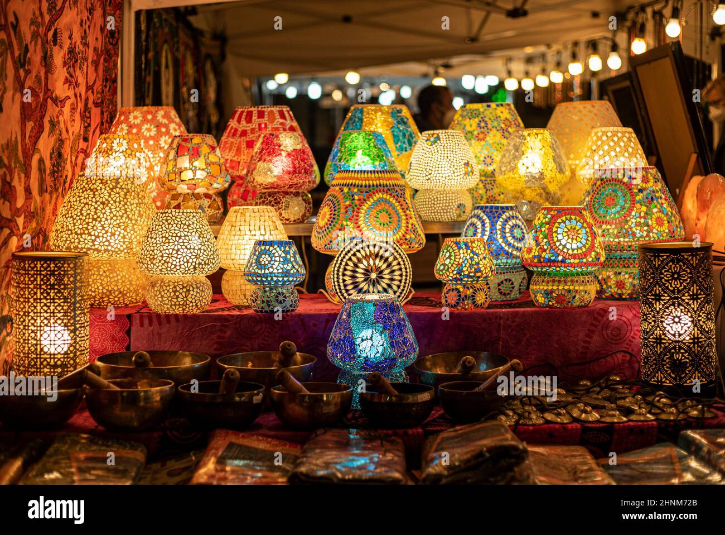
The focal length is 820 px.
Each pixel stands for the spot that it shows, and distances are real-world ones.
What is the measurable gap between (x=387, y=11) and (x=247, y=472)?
508 cm

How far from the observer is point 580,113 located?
389cm

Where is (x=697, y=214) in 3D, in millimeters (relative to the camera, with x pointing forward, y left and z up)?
(3633, -1494, 237)

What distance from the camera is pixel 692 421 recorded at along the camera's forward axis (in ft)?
9.00

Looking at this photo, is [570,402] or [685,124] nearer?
[570,402]

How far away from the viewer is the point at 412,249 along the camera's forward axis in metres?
3.44

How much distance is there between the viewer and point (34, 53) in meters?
3.09

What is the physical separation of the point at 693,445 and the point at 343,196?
1626 mm

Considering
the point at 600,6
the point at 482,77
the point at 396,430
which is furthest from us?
the point at 482,77

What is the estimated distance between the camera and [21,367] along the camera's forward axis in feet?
9.45

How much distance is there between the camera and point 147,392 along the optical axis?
2.59 meters

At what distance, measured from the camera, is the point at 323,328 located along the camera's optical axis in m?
3.17

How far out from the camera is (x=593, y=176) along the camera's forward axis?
354 centimetres

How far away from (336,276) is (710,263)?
4.59 ft

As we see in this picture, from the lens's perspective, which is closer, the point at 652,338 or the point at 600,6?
the point at 652,338

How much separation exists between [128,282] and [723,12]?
16.2 ft

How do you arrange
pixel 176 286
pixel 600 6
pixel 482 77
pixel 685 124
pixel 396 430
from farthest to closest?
pixel 482 77 → pixel 600 6 → pixel 685 124 → pixel 176 286 → pixel 396 430

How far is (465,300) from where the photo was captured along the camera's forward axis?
3.20 meters

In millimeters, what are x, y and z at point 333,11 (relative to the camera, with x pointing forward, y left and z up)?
(6539, 230, 2050)

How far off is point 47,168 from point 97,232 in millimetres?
359

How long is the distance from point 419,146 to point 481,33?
144 inches

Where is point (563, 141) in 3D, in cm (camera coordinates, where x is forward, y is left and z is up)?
(389, -96, 60)

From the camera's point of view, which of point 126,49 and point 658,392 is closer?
point 658,392
